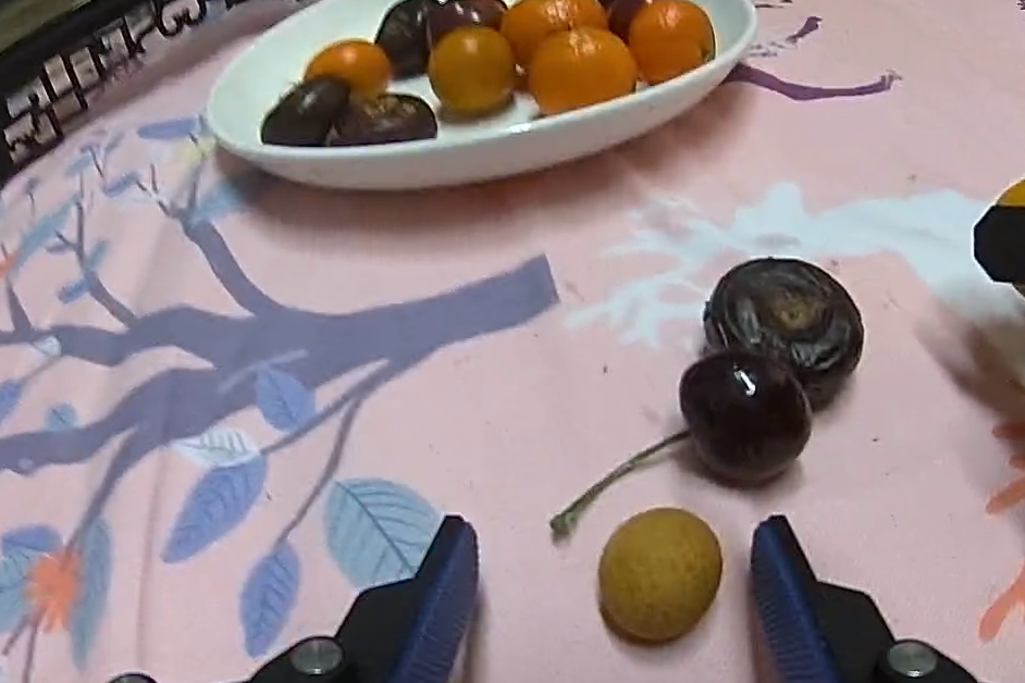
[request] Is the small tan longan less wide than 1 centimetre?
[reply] nope
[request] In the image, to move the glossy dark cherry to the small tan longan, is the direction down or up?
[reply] down
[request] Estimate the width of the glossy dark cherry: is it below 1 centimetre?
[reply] nope
